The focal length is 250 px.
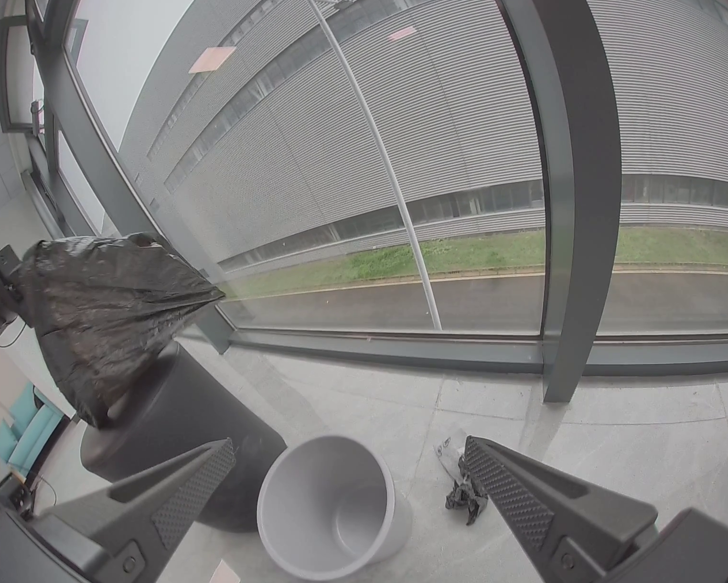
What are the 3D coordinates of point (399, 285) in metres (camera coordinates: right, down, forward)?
(0.093, -0.016, 0.650)

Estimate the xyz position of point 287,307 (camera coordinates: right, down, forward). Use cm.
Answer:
(-29.2, 5.9, 91.9)

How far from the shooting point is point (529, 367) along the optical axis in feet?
1.715

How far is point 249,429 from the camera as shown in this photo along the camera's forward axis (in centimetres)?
44.9

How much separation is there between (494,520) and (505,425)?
0.207m

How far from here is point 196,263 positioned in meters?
0.989

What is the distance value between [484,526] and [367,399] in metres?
0.435

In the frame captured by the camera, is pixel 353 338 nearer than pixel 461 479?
No

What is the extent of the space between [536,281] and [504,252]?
0.326 ft

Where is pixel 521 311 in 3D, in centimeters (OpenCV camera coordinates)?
(37.7, 4.1, 54.3)

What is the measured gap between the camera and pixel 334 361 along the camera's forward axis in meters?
0.845

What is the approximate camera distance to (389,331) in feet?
2.536

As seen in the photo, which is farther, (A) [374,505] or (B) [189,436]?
(A) [374,505]

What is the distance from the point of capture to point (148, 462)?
24.9cm

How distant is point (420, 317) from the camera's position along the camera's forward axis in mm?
689

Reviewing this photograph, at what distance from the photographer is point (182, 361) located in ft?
1.172

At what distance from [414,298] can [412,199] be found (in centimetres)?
26.3

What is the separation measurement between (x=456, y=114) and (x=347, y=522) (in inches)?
31.67

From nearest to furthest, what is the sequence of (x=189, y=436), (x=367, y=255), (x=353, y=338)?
(x=189, y=436) < (x=367, y=255) < (x=353, y=338)

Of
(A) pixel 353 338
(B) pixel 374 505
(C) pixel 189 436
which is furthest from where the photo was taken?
(A) pixel 353 338

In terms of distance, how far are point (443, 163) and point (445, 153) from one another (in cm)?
2.0

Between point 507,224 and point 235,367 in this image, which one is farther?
point 235,367

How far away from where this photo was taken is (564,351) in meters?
0.372
